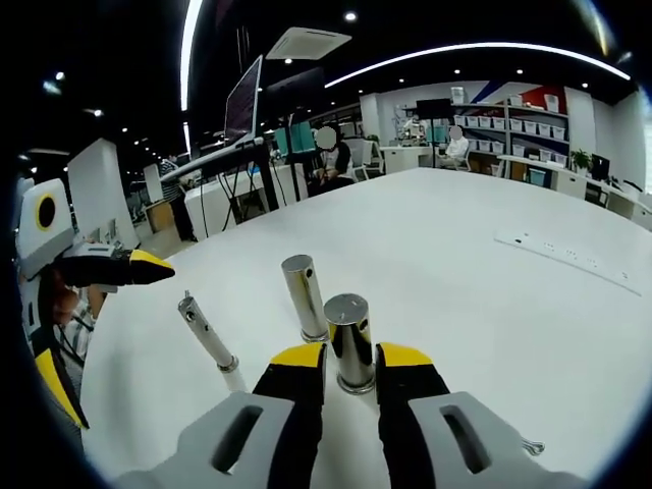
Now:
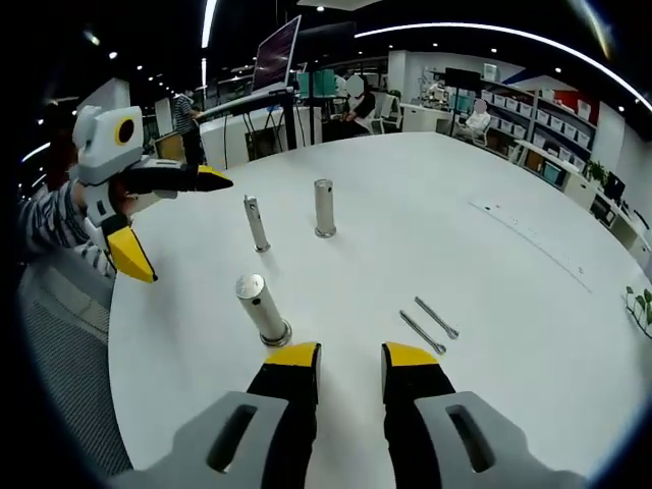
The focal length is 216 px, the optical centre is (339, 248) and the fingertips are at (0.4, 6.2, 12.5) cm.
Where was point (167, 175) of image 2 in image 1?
[101, 265]
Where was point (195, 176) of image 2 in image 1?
[128, 266]
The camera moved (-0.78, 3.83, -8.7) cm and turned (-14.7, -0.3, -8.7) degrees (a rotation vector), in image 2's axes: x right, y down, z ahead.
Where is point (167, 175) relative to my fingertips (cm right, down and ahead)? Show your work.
Same point in image 1: (101, 265)
Lens distortion: too large to triangulate
Depth ≈ 16.9 cm
Right of the camera ≈ -18.7 cm
Down from the camera ≈ -8.0 cm
From the fingertips = (right, down, depth) − fingertips = (-18.7, -8.0, 16.9) − (0.4, 6.2, 12.5) = (-19.1, -14.2, 4.4) cm
Would the fingertips close on that exact spot? no
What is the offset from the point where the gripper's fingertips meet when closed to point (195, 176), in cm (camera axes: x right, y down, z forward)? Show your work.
Same point in image 1: (128, 266)
Lens distortion: too large to triangulate
Depth ≈ 19.0 cm
Right of the camera ≈ -16.0 cm
Down from the camera ≈ -8.0 cm
From the fingertips = (right, down, depth) − fingertips = (-16.0, -8.0, 19.0) − (0.4, 6.2, 12.5) = (-16.4, -14.2, 6.5) cm
Would the fingertips close on that exact spot? no
